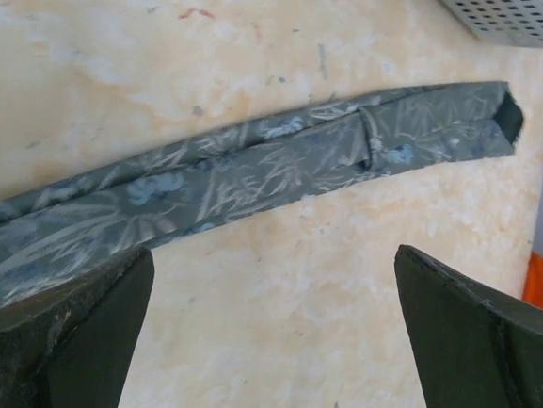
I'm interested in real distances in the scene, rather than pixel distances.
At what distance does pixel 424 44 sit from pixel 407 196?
13.2cm

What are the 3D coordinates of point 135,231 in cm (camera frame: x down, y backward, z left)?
(1.4, -20.8, 6.8)

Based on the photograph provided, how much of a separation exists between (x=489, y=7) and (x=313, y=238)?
236 mm

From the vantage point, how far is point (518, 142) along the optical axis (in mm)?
448

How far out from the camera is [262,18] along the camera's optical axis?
0.838 feet

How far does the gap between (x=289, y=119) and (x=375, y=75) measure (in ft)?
0.32

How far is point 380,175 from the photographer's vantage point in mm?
312

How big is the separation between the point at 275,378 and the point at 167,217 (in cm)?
14.4

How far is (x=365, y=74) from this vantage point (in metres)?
0.31

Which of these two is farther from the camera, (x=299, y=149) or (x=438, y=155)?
(x=438, y=155)

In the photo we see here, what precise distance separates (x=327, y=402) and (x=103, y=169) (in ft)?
0.79

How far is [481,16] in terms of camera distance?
0.34 m

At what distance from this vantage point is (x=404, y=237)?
348 mm

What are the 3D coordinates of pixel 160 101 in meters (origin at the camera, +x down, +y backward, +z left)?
(-0.056, -0.225, 0.061)

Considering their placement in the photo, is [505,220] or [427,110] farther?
[505,220]

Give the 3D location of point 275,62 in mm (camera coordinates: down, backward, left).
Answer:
(-92, -263, -3)

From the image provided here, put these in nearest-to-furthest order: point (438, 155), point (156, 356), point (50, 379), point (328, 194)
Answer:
point (50, 379) < point (156, 356) < point (328, 194) < point (438, 155)

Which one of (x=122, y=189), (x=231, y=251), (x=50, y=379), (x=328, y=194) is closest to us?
(x=50, y=379)

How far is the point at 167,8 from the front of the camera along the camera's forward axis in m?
0.22

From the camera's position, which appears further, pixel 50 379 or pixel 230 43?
pixel 230 43

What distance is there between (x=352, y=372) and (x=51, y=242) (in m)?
0.25

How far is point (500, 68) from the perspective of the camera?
0.41m

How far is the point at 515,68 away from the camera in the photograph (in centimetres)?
43.1
